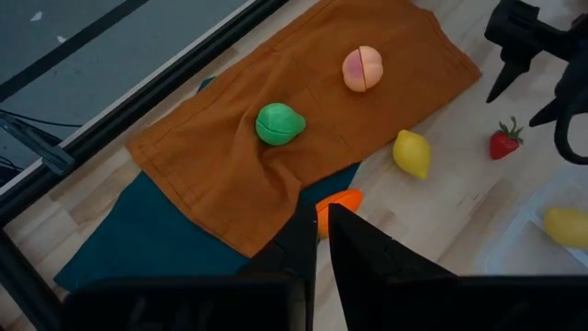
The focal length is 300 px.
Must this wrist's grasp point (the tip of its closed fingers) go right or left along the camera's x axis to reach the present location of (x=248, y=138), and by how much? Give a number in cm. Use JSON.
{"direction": "left", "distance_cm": 6.6}

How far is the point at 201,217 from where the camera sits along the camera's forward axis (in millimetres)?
343

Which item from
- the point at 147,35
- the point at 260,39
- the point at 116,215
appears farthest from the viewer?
the point at 147,35

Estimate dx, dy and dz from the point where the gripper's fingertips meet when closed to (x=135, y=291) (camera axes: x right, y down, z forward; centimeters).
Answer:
(-2.9, -0.4, -7.4)

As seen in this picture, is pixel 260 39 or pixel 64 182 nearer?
pixel 64 182

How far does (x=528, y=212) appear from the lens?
1.236 ft

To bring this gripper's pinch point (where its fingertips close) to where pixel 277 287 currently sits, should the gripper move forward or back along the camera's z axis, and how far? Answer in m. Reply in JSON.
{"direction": "back", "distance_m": 0.075}

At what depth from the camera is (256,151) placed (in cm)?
35.1

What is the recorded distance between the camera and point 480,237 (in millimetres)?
365

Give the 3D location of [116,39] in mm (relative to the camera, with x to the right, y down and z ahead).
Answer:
(-833, -595, 1364)

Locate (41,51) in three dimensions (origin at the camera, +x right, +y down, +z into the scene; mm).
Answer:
(-1152, -532, 1335)

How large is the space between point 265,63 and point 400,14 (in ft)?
0.71

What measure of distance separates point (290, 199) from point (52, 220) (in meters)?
0.28

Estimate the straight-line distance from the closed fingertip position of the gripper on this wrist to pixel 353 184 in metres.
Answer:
0.27

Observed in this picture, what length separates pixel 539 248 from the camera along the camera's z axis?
36.5 cm

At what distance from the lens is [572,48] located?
0.27 meters

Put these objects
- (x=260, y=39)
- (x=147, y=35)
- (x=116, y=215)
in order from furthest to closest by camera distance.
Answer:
(x=147, y=35) > (x=260, y=39) > (x=116, y=215)

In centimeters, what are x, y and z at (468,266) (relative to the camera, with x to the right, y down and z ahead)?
(20.7, 11.7, 35.5)

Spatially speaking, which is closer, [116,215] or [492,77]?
[116,215]

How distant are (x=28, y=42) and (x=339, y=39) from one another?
5.346 feet

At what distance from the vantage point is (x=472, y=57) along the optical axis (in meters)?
0.43

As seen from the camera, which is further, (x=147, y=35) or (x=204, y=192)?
(x=147, y=35)

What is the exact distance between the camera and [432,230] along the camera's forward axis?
364 mm

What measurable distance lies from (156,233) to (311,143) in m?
0.21

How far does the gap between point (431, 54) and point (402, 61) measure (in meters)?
0.05

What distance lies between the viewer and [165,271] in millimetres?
330

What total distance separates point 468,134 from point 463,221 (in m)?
0.12
